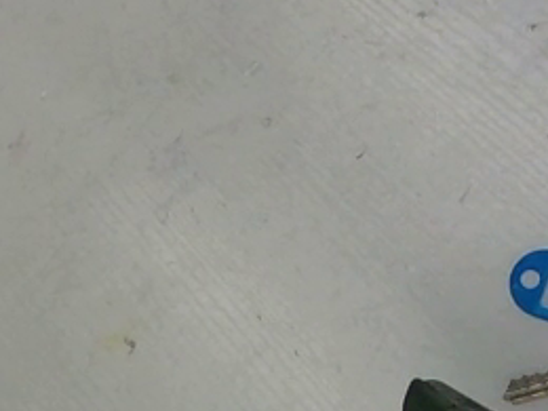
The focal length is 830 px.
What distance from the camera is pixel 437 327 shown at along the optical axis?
284 millimetres

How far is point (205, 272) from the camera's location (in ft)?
1.035

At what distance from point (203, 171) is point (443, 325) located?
10.6 centimetres

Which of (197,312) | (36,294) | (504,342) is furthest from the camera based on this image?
(36,294)

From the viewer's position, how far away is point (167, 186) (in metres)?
0.325

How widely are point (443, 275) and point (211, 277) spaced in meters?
0.086

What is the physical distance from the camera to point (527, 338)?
27.3 centimetres

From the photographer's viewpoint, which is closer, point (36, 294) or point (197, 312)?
point (197, 312)

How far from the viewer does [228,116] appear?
0.320 meters

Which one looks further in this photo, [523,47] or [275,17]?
[275,17]

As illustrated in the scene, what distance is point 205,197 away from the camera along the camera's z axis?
0.319 m

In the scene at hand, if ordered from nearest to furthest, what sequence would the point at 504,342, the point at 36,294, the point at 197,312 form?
the point at 504,342 → the point at 197,312 → the point at 36,294

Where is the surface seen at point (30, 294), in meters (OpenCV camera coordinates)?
(-0.103, 0.037, 0.342)

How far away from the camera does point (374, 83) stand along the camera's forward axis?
0.302 m

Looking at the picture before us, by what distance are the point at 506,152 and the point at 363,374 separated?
8.8 centimetres

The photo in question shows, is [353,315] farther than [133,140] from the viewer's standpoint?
No

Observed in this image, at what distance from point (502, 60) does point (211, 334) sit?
13.9 centimetres

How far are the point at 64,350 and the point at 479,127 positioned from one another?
18.2 centimetres

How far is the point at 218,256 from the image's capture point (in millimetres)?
314

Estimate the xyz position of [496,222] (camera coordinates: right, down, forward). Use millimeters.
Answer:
(73, 6, 282)

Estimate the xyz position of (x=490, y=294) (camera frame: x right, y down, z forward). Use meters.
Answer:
(0.071, 0.030, 0.279)

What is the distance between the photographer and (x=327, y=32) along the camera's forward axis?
0.310 m

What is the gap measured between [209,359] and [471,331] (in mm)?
96
